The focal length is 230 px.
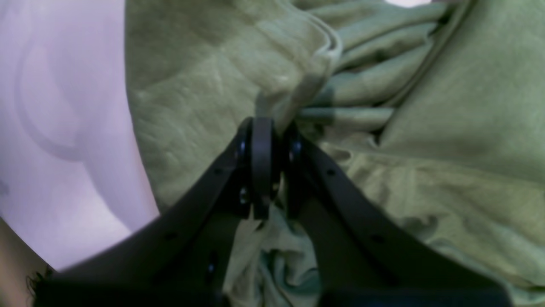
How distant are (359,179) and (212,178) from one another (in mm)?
89

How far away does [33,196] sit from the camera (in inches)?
9.27

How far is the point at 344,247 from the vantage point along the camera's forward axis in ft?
0.20

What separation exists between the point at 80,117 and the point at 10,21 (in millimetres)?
102

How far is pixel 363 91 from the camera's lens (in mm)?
123

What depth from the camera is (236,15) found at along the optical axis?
0.13m

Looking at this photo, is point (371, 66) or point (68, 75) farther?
point (68, 75)

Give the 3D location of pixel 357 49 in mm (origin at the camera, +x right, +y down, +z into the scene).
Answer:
(43, -53, 120)

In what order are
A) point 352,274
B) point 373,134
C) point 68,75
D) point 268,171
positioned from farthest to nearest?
point 68,75
point 373,134
point 268,171
point 352,274

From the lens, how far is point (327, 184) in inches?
2.94

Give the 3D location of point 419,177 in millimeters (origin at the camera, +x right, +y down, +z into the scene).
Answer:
(83, 13, 132)

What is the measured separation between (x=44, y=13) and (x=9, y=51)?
0.06 metres

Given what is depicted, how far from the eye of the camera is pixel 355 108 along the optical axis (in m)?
0.13

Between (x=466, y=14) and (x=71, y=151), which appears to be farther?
(x=71, y=151)

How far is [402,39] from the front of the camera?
4.57 inches

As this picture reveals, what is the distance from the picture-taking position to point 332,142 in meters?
0.13

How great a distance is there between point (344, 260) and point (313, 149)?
0.04 meters

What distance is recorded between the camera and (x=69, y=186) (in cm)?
21.8

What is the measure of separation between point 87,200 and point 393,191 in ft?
0.84

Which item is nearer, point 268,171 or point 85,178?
point 268,171

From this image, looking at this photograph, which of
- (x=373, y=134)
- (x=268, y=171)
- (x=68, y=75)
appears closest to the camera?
(x=268, y=171)

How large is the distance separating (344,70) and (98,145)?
0.670 feet

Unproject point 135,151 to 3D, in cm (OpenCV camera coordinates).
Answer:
(-11.2, -0.2, 18.8)
